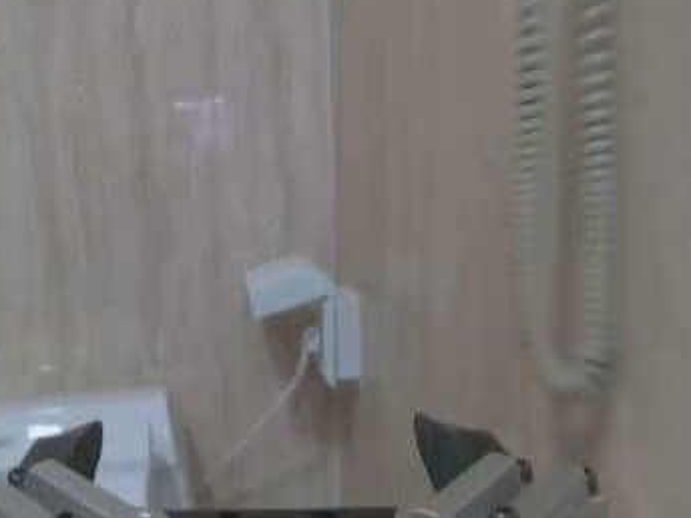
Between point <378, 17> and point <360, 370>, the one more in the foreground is point <378, 17>.
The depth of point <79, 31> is 94 cm.
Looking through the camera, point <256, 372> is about 103 cm away.
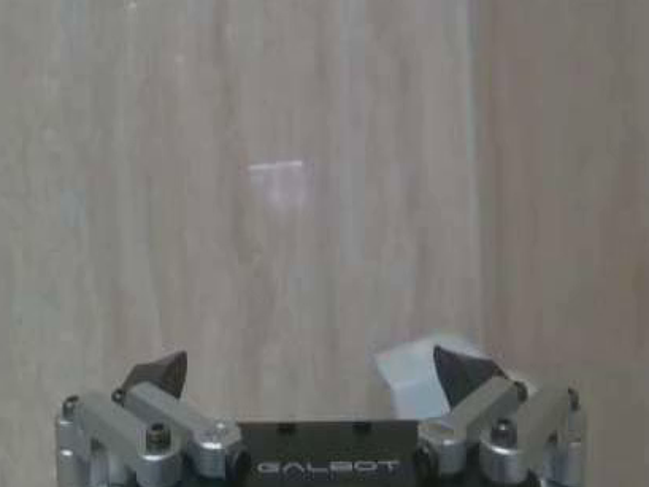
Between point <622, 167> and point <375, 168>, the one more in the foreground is point <622, 167>.
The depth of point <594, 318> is 48 cm.
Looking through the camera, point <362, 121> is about 63 cm away.
